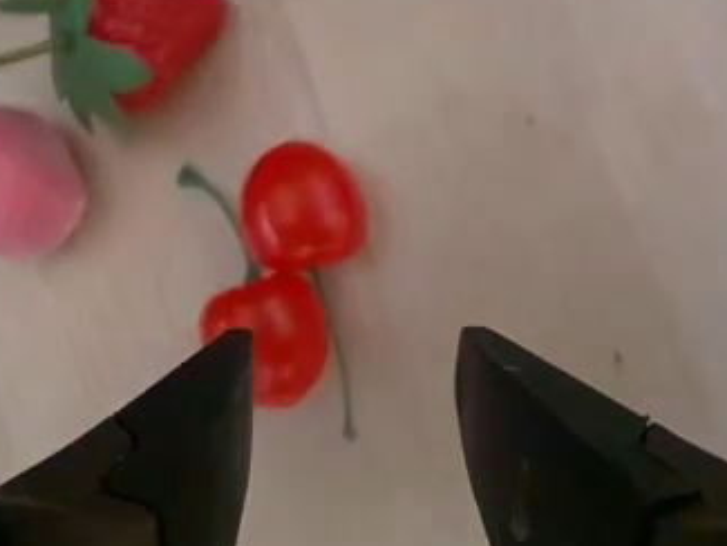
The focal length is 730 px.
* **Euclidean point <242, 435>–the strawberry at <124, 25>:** 0.083 metres
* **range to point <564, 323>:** 0.138 metres
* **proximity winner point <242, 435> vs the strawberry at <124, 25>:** point <242, 435>
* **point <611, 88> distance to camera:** 0.138 metres
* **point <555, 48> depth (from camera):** 0.140 metres
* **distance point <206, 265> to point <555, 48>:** 0.082 metres
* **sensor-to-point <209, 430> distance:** 0.072 metres
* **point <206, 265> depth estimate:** 0.151 metres
